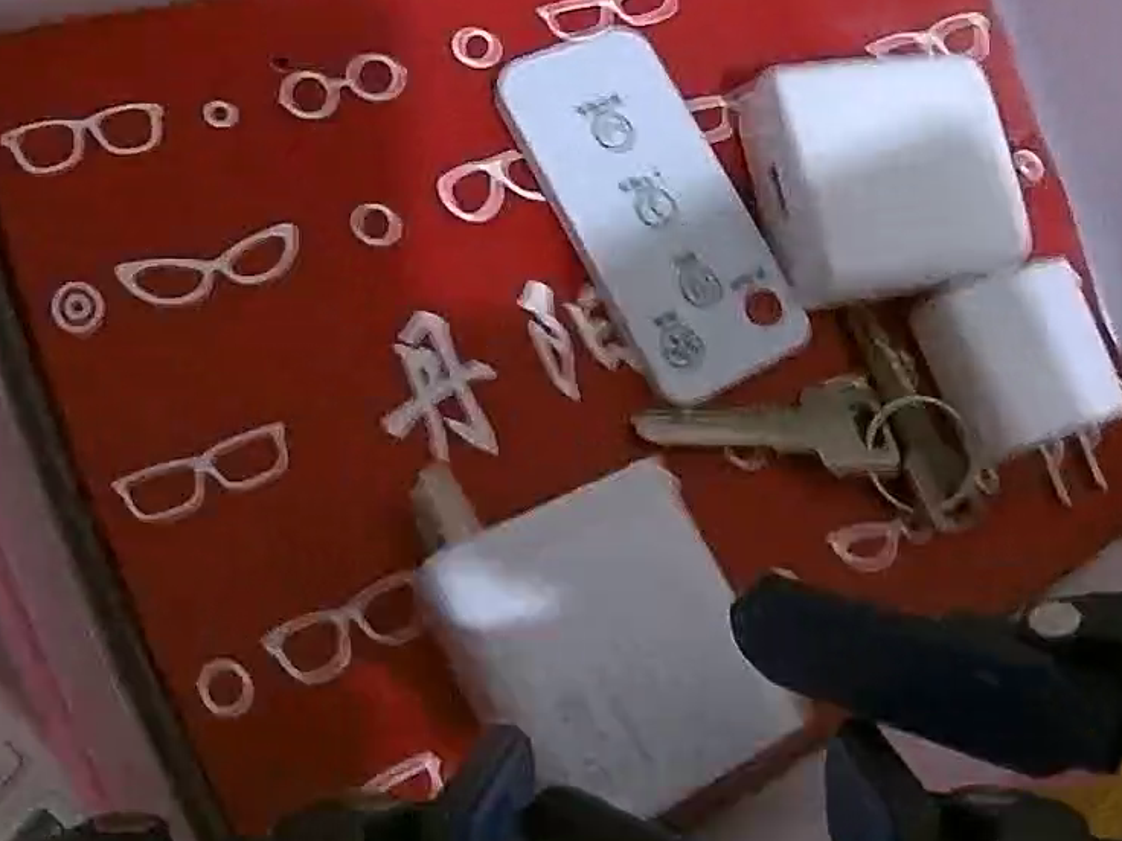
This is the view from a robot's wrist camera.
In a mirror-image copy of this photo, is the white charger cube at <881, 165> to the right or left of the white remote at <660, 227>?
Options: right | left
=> left
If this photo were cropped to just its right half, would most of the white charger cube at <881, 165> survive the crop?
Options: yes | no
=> yes
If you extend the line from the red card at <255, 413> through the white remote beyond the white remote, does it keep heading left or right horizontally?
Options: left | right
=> right
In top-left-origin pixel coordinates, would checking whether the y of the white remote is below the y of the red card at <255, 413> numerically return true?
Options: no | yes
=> yes
